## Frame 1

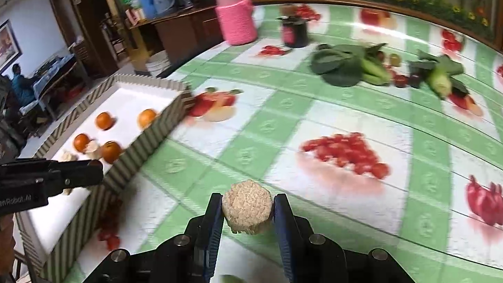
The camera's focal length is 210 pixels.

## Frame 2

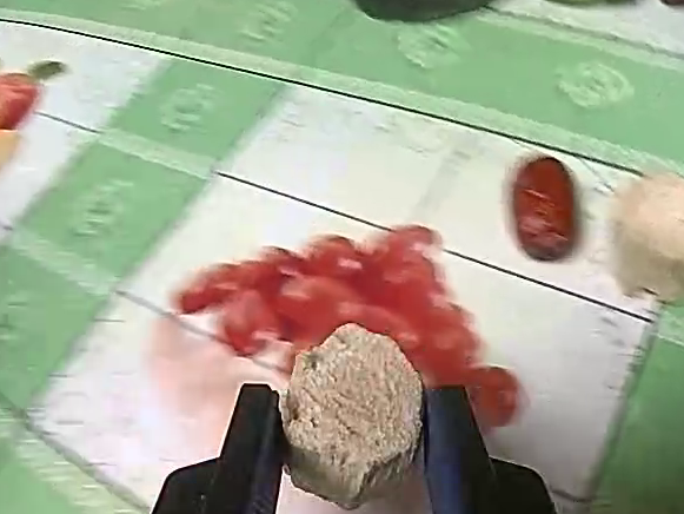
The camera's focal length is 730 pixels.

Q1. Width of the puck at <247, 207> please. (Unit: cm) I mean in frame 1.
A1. Measured across, the puck at <247, 207> comes to 2.7 cm.

